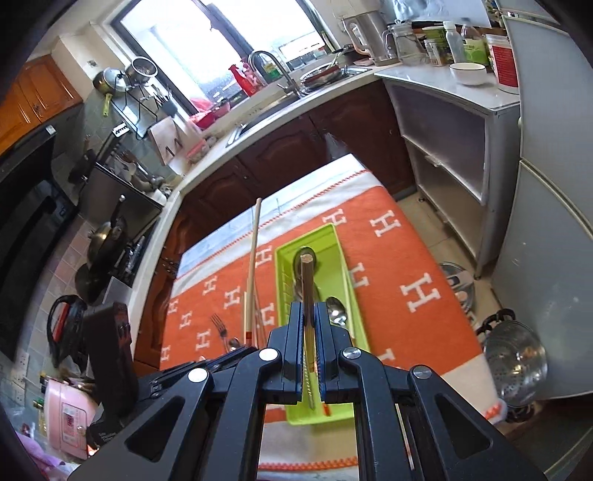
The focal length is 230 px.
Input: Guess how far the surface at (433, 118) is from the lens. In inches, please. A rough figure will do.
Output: 22in.
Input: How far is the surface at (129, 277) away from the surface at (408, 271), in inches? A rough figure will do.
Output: 36in.
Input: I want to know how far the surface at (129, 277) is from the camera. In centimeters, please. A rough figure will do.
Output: 67cm.
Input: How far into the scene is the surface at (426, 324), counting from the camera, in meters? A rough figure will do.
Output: 0.26m.
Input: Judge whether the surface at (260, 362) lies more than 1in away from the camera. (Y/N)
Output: Y.
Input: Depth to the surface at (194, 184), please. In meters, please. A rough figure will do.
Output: 0.98m.
